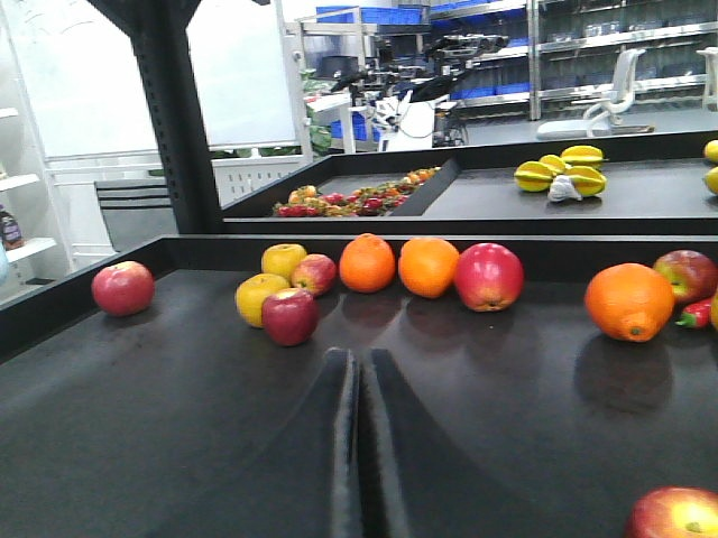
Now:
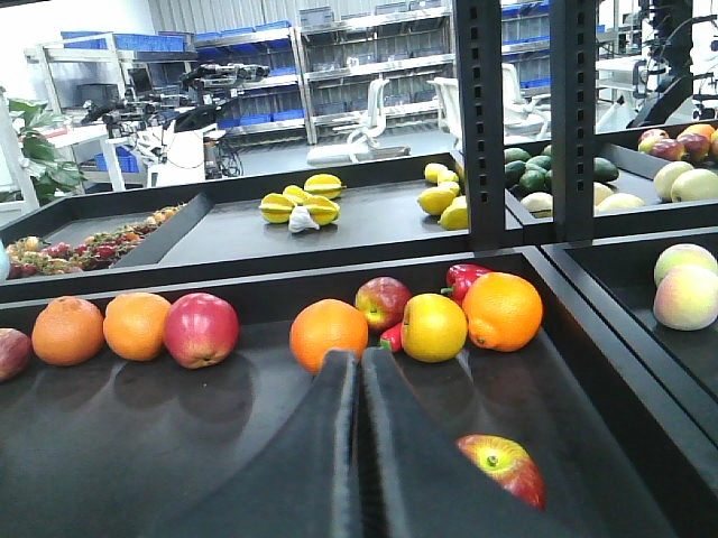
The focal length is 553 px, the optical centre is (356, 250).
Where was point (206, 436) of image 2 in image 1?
[505, 370]
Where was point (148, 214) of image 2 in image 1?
[403, 175]
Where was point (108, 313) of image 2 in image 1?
[403, 252]
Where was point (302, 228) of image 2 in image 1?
[563, 197]
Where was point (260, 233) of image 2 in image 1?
[516, 199]
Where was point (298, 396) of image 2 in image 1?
[592, 352]
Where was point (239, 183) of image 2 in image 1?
[486, 151]
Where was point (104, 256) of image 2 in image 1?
[373, 207]
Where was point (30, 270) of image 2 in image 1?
[313, 213]
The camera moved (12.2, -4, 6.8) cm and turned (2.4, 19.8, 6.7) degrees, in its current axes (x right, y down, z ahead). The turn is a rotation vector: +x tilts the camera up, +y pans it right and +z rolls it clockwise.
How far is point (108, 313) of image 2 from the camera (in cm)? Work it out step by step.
Match in image 1: (403, 252)
Lens distortion: small
Without the rotation = (403, 252) rotated by (-2.4, -19.8, -6.7) degrees = (210, 282)
Parallax in x = 210 - 108 = 102 px
Pixels from centre = 210 - 356 = -146 px
Depth = (focal length * move right - pixels from centre * move ahead) / parallax = (553 * 12.2 - (-146) * 6.8) / 102 = (6746.6 - (-992.8)) / 102 = 7739.4 / 102 = 75.9 cm
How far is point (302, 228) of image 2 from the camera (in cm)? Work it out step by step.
Match in image 1: (563, 197)
Lens distortion: small
Without the rotation = (563, 197) rotated by (-2.4, -19.8, -6.7) degrees = (357, 212)
Parallax in x = 357 - 302 = 55 px
Pixels from centre = 357 - 356 = 1 px
Depth = (focal length * move right - pixels from centre * move ahead) / parallax = (553 * 12.2 - 1 * 6.8) / 55 = (6746.6 - 6.8) / 55 = 6739.8 / 55 = 122.5 cm
